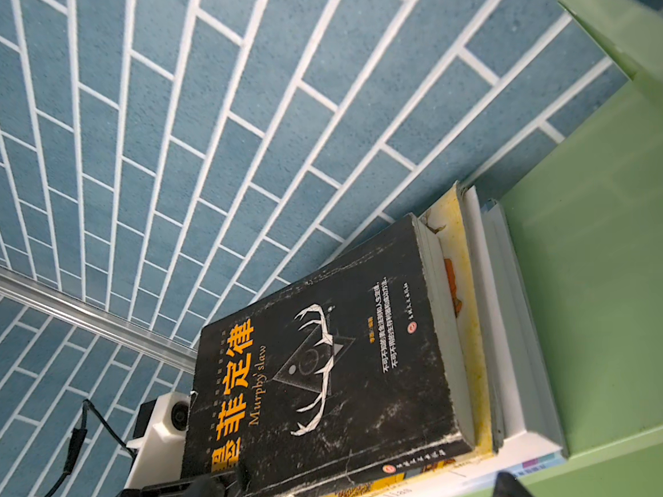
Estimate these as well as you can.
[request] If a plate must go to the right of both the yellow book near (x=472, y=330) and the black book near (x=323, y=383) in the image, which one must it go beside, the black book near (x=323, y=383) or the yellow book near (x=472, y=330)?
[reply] the yellow book
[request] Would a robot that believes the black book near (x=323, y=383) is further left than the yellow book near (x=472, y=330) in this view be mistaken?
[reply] no
